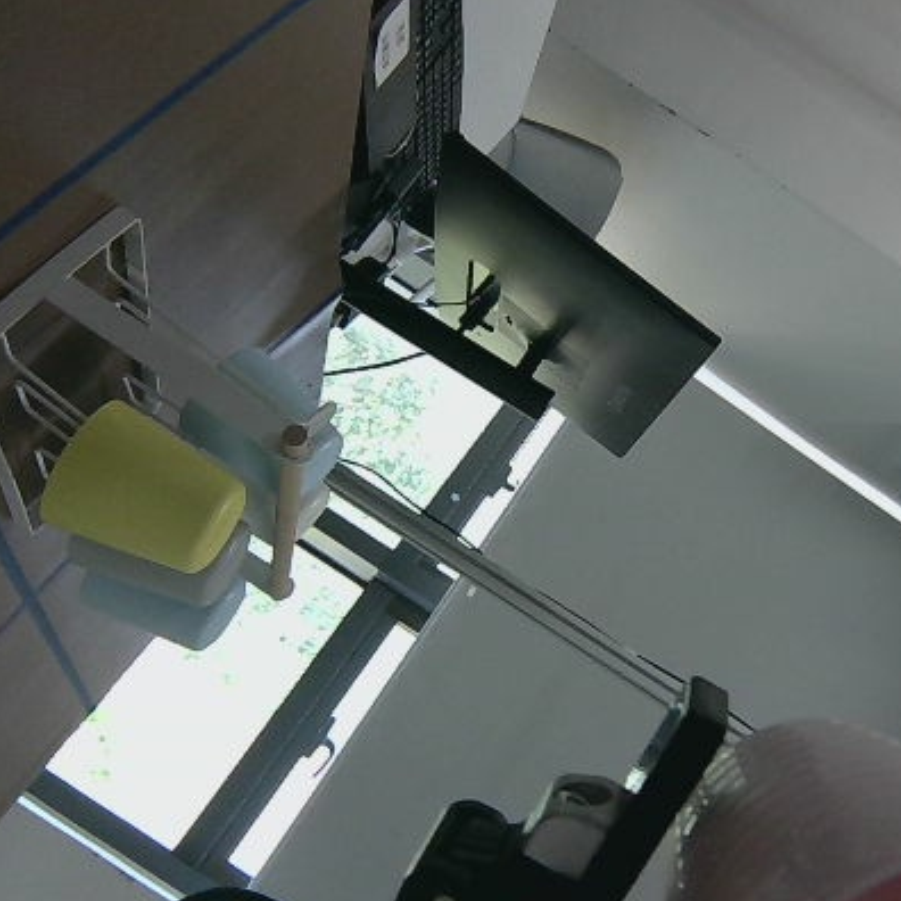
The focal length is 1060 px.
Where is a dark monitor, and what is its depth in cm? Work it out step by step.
Pixel: (528, 290)
Edges: (436, 216), (671, 399)
Size in the image = sqrt((671 - 436)^2 + (399 - 216)^2) = 298 px
Real size: about 31.3 cm
Depth = focal length * real size / size in the image = 1060 * 31.3 / 298 = 111.3 cm
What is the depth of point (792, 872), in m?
0.20
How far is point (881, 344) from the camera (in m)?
2.52
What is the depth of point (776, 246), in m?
2.44
